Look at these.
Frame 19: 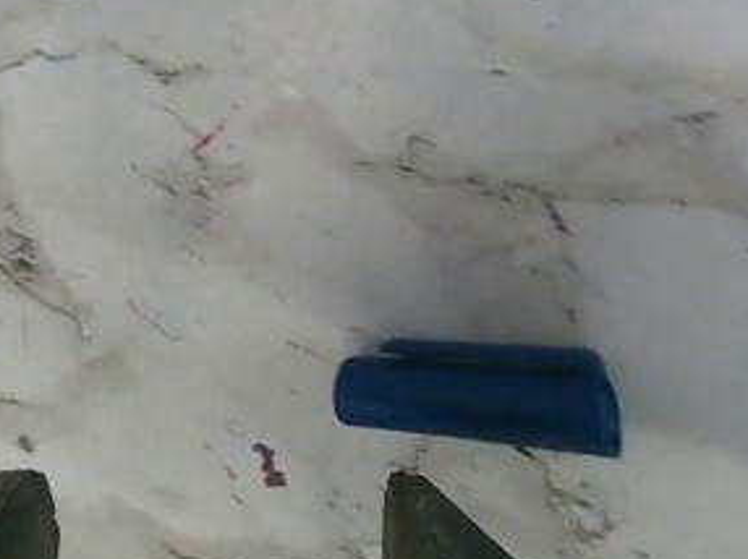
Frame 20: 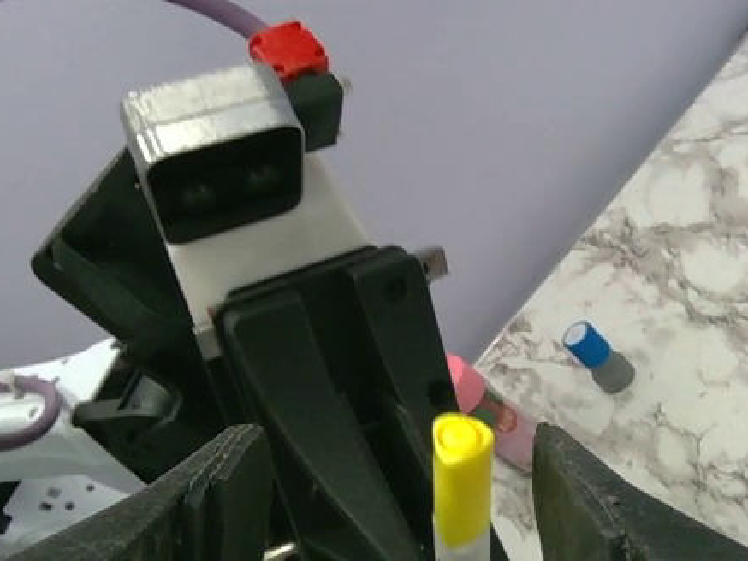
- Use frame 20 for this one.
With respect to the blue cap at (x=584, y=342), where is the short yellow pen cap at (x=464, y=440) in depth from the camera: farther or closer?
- closer
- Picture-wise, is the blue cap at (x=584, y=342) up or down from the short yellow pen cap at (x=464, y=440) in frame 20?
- up
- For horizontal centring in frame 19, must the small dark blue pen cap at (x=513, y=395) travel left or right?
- left
